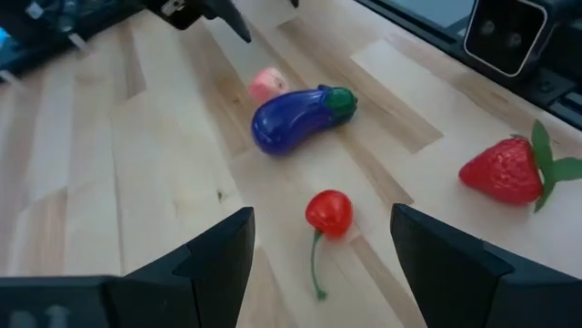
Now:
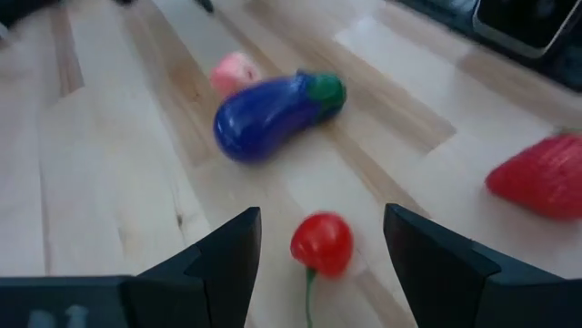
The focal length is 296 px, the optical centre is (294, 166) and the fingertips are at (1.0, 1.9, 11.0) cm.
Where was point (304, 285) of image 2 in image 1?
[311, 241]
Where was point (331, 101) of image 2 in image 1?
[344, 110]
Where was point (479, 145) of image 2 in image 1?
[459, 147]
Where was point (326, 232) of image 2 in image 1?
[332, 205]
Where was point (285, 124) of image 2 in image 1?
[305, 126]
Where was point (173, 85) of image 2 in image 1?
[217, 92]
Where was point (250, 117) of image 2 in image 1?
[279, 120]
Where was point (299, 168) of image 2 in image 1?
[315, 160]
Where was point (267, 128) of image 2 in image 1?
[292, 128]
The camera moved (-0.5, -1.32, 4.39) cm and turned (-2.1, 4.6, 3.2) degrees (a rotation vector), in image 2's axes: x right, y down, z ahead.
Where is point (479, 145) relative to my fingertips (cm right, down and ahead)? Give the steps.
Same point in image 1: (459, 147)
Lens distortion: small
Without the rotation = (459, 147) rotated by (2.1, -4.6, -3.2) degrees = (428, 129)
Shift in x = 428 - 479 = -51 px
Pixels from centre = 428 - 294 = 134 px
Depth = (focal length · move right - pixels from centre · move ahead) / shift = (296 · (-0.5) - 134 · 4.39) / (-51) = (-148 - 588.26) / (-51) = -736.26 / (-51) = 14.4 cm
Right of the camera = (x - centre x) · depth / focal length = (479 - 294) · 14.4 / 296 = 9.0 cm
Down from the camera = (y - centre y) · depth / focal length = (145 - 166) · 14.4 / 296 = -1.0 cm
From the fingertips = (right, down, depth) - fingertips = (9.0, -1.0, 14.4) - (1.0, 1.9, 11.0) = (8.0, -2.9, 3.4) cm
Between the fingers? no
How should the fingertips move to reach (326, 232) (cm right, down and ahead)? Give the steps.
Same point in image 1: (332, 205)
Lens distortion: small
Without the rotation = (332, 205) rotated by (2.1, -4.6, -3.2) degrees = (310, 192)
Shift in y = 192 - 232 = -40 px
Pixels from centre = 192 - 166 = 26 px
Depth = (focal length · move down - pixels from centre · move ahead) / shift = (296 · (-1.32) - 26 · 4.39) / (-40) = (-390.72 - 114.14) / (-40) = -504.86 / (-40) = 12.6 cm
Right of the camera = (x - centre x) · depth / focal length = (326 - 294) · 12.6 / 296 = 1.4 cm
Down from the camera = (y - centre y) · depth / focal length = (232 - 166) · 12.6 / 296 = 2.8 cm
From the fingertips = (right, down, depth) - fingertips = (1.4, 2.8, 12.6) - (1.0, 1.9, 11.0) = (0.4, 0.9, 1.6) cm
Between the fingers? maybe
